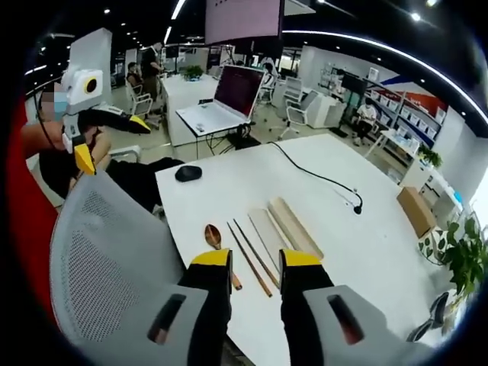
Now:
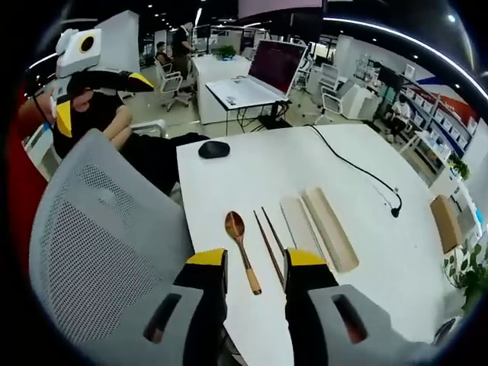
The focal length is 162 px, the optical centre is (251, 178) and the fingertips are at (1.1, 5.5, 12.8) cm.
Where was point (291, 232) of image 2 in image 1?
[261, 238]
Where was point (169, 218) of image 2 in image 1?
[157, 235]
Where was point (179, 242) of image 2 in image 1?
[166, 254]
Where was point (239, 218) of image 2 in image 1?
[215, 229]
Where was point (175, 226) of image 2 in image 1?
[162, 241]
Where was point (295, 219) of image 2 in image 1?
[263, 226]
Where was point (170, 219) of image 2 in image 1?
[157, 236]
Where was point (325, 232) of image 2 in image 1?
[290, 234]
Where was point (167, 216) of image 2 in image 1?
[155, 233]
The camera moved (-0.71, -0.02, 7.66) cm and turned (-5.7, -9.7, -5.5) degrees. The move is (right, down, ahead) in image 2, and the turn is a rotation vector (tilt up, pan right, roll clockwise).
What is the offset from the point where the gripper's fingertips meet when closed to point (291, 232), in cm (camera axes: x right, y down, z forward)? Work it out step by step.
Match in image 1: (261, 238)
Lens distortion: small
Corrected for the turn = (261, 238) rotated by (5.7, 9.7, 5.5) degrees = (283, 223)
Disparity in y = 223 − 232 = -9 px, too small to triangulate
Estimated depth ≈ 33.6 cm
Right of the camera ≈ 8.9 cm
Down from the camera ≈ 12.0 cm
Offset = (right, down, depth) − fingertips = (8.9, 12.0, 33.6) − (1.1, 5.5, 12.8) = (7.8, 6.5, 20.8) cm
If I closed now, would that point be between the fingertips? no
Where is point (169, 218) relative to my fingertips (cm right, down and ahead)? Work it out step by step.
Match in image 1: (157, 235)
Lens distortion: too large to triangulate
Estimated depth ≈ 30.8 cm
Right of the camera ≈ -17.6 cm
Down from the camera ≈ 8.6 cm
Offset = (right, down, depth) − fingertips = (-17.6, 8.6, 30.8) − (1.1, 5.5, 12.8) = (-18.7, 3.1, 18.0) cm
If I closed now, would that point be between the fingertips? no
